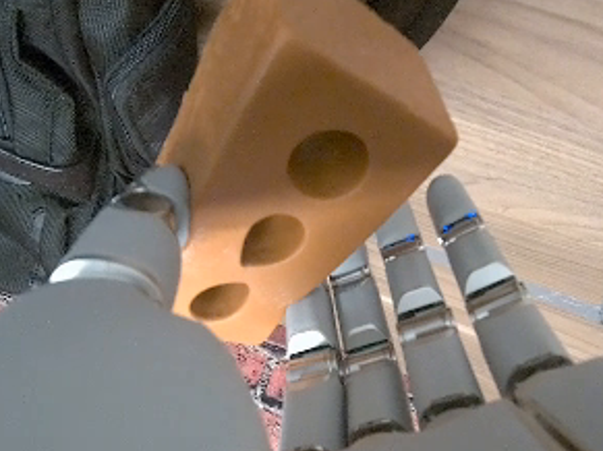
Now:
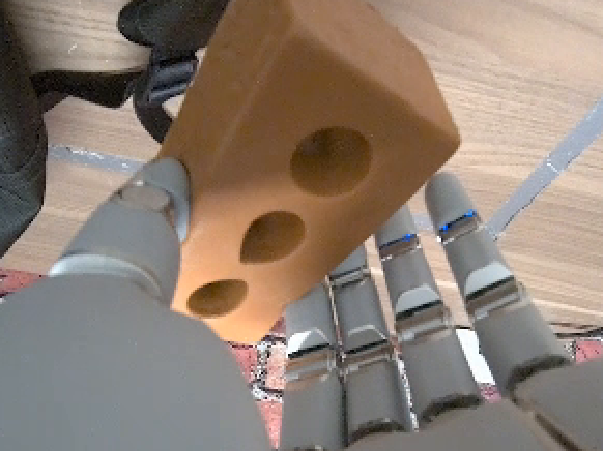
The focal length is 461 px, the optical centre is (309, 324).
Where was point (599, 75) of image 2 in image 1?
out of view
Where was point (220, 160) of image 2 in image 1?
moved
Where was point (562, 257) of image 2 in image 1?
out of view
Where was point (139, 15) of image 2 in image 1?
hidden
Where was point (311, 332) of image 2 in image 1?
moved
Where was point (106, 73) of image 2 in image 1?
hidden
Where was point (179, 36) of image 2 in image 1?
hidden
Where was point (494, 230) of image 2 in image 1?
out of view
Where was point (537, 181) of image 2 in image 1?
out of view
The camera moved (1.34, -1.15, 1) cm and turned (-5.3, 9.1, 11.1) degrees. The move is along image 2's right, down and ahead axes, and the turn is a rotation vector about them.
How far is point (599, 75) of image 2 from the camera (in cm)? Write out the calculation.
In image 1: out of view, so can't triangulate
Estimated depth ≈ 25.4 cm
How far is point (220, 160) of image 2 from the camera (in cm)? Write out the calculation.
In image 1: it moved, so can't triangulate
Estimated depth ≈ 10.5 cm
